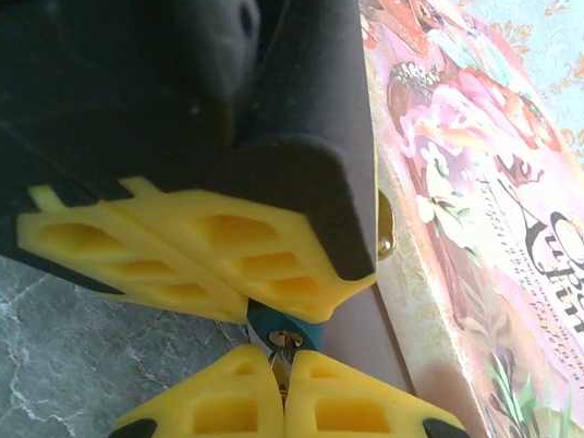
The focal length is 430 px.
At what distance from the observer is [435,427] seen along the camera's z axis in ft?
0.206

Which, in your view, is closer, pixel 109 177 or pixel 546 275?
pixel 109 177

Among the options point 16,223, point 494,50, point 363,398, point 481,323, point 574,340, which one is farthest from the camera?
point 494,50

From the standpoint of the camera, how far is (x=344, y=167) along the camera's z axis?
0.129ft

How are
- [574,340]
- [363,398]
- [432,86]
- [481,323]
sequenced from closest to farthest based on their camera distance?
[363,398]
[481,323]
[574,340]
[432,86]

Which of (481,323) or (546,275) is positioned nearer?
(481,323)

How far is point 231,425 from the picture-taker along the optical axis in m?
0.074

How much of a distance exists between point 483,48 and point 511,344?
163mm

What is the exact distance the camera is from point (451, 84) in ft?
0.562

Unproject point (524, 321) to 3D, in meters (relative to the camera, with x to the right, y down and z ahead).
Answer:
(0.069, 0.030, 0.126)

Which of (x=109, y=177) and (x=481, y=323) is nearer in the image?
(x=109, y=177)

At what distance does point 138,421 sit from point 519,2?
541mm

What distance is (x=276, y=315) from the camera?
86 mm

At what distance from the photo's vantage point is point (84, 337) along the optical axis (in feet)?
0.426

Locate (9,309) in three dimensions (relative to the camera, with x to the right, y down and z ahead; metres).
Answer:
(-0.081, 0.026, 0.121)

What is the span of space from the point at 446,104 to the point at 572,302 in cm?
8.3

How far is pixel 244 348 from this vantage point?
0.295 ft

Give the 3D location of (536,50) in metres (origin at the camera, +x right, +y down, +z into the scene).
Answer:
(0.263, -0.181, 0.454)

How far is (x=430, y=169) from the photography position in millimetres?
133

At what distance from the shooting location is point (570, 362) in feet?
0.426

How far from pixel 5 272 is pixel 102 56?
0.123 meters

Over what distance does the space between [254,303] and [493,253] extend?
0.290 ft

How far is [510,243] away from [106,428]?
13.9cm
